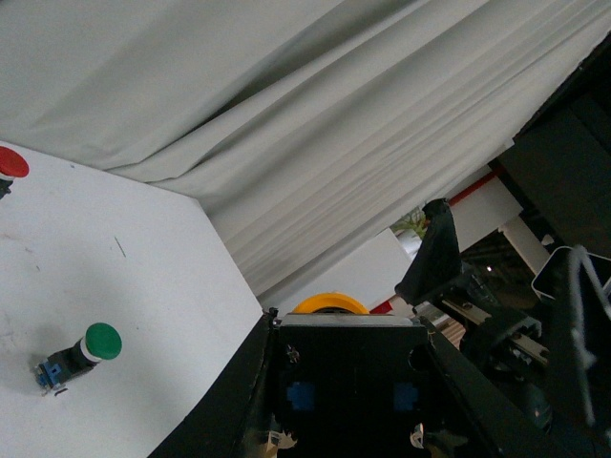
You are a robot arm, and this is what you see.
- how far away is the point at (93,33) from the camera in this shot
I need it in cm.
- about 41.2 centimetres
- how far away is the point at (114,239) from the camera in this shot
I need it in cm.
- about 59.6 centimetres
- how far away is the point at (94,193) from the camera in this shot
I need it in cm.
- about 61.7 centimetres
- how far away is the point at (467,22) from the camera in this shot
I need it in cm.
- about 87.0 centimetres
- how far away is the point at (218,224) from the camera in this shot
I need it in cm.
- about 107.5 centimetres
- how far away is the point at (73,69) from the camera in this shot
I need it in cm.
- about 44.2 centimetres
